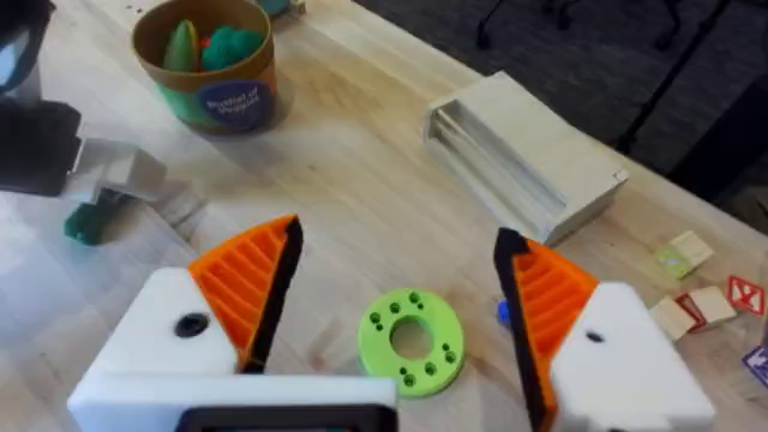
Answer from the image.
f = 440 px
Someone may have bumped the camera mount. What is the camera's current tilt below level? 57°
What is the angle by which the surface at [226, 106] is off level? 83°
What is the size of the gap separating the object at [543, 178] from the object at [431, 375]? 10.6 centimetres
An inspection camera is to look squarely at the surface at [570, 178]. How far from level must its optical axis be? 90°
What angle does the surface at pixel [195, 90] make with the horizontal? 86°
